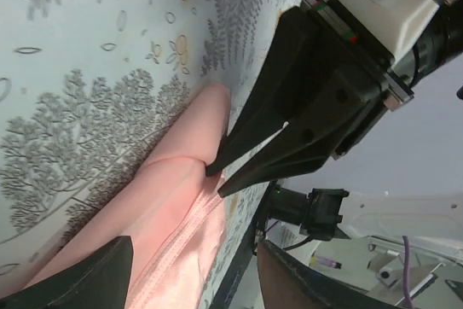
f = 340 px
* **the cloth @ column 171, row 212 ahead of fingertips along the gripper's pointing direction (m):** 0.041
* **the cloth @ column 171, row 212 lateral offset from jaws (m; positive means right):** -0.013
